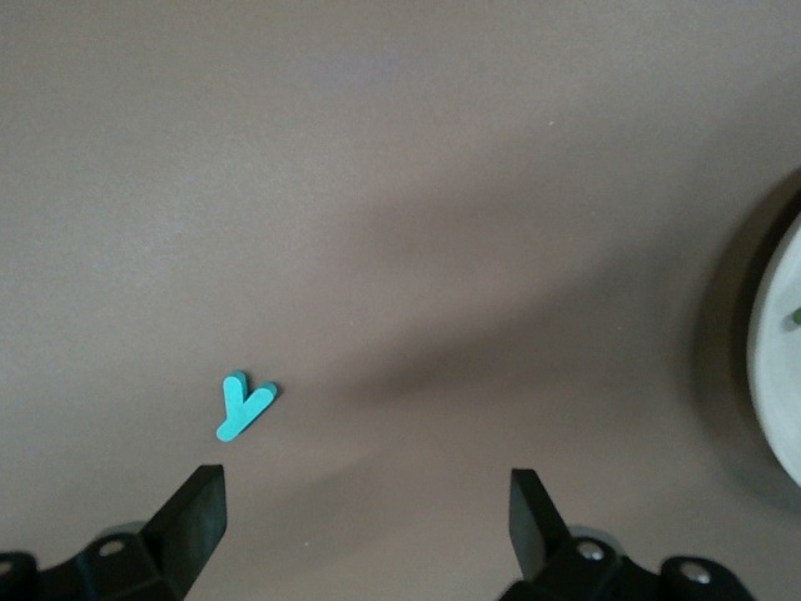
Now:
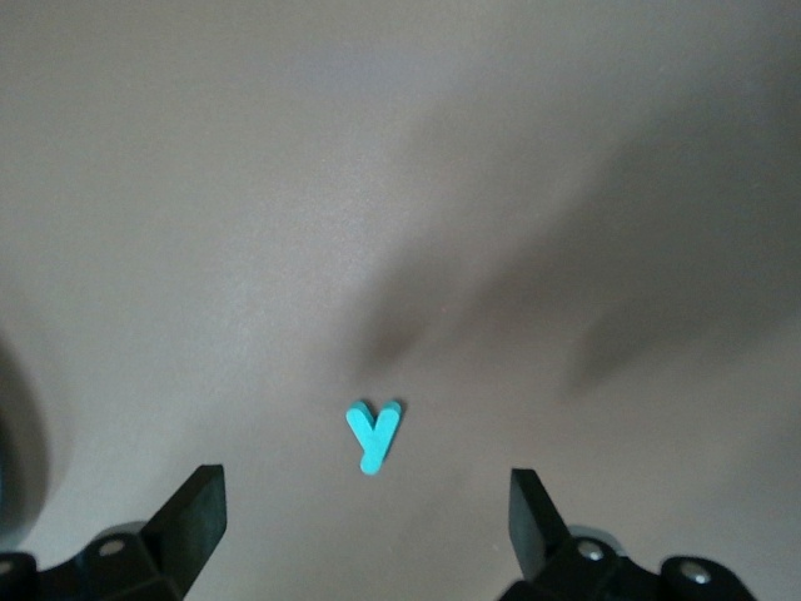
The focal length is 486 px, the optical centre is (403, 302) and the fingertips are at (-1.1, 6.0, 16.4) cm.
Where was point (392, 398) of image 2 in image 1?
[272, 380]
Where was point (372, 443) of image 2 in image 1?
[237, 414]
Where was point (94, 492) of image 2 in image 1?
out of view
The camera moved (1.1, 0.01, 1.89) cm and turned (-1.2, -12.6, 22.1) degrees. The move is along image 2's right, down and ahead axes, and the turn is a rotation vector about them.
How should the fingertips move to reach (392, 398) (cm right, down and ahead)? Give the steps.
Match in image 1: (272, 380)
Lens distortion: small
Corrected for the turn = (272, 380) rotated by (1.2, 12.6, -22.1) degrees = (415, 390)
Parallax in x = 415 - 392 = 23 px
Pixels from centre = 415 - 403 = 12 px
Depth = (focal length * move right - pixels from centre * move ahead) / parallax = (486 * 1.1 - 12 * 1.89) / 23 = (534.6 - 22.68) / 23 = 511.92 / 23 = 22.3 cm
Right of the camera = (x - centre x) * depth / focal length = (392 - 403) * 22.3 / 486 = -0.5 cm
Down from the camera = (y - centre y) * depth / focal length = (398 - 302) * 22.3 / 486 = 4.4 cm
From the fingertips = (right, down, depth) - fingertips = (-0.5, 4.4, 22.3) - (-1.1, 6.0, 16.4) = (0.6, -1.6, 5.9) cm
If I closed now, would that point be between the fingertips? no
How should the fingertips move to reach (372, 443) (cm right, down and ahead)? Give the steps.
Match in image 1: (237, 414)
Lens distortion: small
Corrected for the turn = (237, 414) rotated by (1.2, 12.6, -22.1) degrees = (397, 431)
Parallax in x = 397 - 372 = 25 px
Pixels from centre = 397 - 403 = -6 px
Depth = (focal length * move right - pixels from centre * move ahead) / parallax = (486 * 1.1 - (-6) * 1.89) / 25 = (534.6 - (-11.34)) / 25 = 545.94 / 25 = 21.8 cm
Right of the camera = (x - centre x) * depth / focal length = (372 - 403) * 21.8 / 486 = -1.4 cm
Down from the camera = (y - centre y) * depth / focal length = (443 - 302) * 21.8 / 486 = 6.3 cm
From the fingertips = (right, down, depth) - fingertips = (-1.4, 6.3, 21.8) - (-1.1, 6.0, 16.4) = (-0.3, 0.3, 5.4) cm
If I closed now, would that point be between the fingertips? no
